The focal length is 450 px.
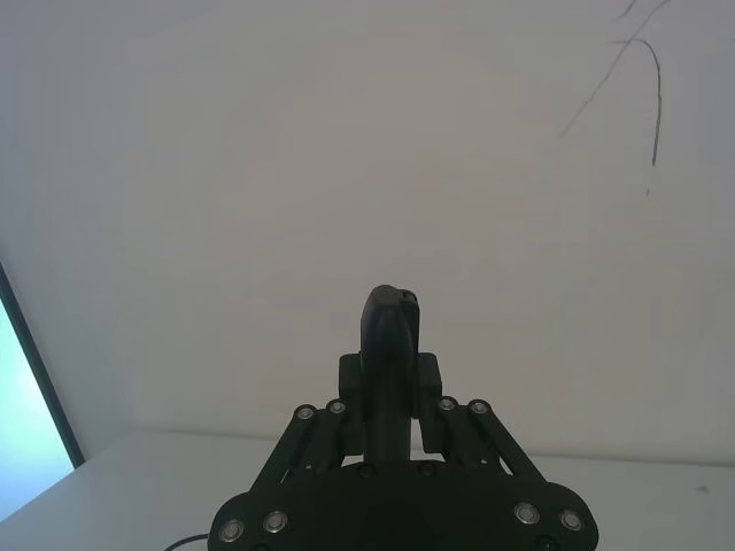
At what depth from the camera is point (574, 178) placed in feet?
1.340

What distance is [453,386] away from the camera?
1.714 feet

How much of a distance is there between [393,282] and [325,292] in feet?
0.277

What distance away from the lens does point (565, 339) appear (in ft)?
1.517

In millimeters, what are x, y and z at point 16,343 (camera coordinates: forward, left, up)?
(744, 585, -114)

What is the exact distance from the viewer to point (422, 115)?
1.405 ft

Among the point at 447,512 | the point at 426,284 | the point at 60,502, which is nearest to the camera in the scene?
the point at 447,512

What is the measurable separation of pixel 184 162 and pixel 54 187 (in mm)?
221

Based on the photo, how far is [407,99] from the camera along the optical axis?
0.427 meters

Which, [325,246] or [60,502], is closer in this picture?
[325,246]

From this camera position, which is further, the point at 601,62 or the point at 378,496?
the point at 601,62

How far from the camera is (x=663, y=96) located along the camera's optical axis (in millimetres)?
367

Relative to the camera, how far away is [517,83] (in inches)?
15.53

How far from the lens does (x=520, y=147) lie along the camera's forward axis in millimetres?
412

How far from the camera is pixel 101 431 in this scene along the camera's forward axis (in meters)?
0.771

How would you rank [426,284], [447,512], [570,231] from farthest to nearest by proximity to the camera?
1. [426,284]
2. [570,231]
3. [447,512]

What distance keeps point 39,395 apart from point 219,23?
2.312ft

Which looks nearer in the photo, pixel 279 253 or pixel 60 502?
pixel 279 253

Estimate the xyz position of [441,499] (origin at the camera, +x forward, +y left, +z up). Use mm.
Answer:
(102, -17, -51)

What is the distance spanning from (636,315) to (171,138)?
53.3 centimetres

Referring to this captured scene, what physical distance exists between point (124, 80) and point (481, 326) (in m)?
0.490

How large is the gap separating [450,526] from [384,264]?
1.330 ft

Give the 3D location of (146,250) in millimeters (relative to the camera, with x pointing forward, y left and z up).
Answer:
(594, 293, 33)
